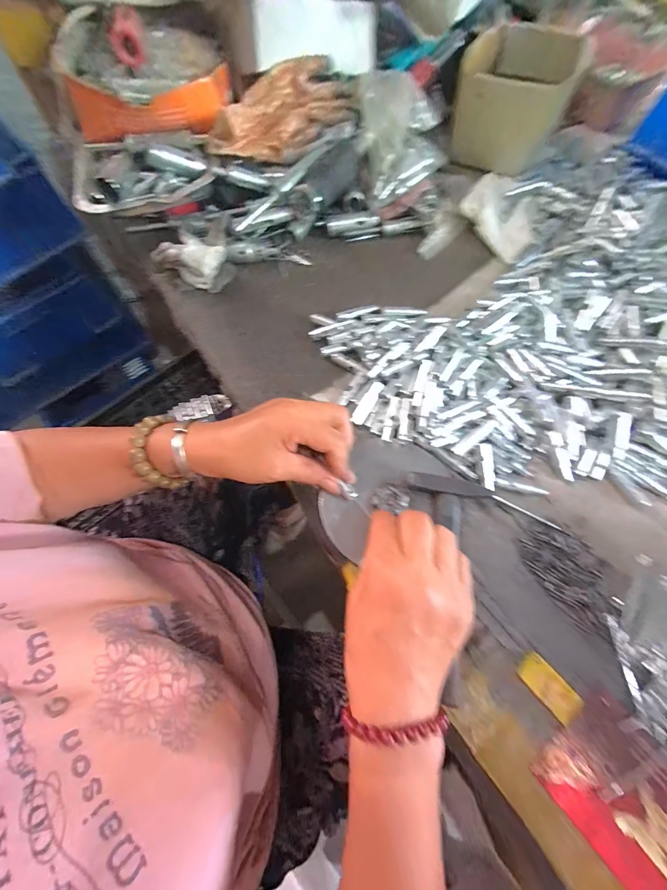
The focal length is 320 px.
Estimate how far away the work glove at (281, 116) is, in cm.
40.4
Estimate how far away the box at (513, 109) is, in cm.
47.3
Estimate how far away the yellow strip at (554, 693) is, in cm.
25.5
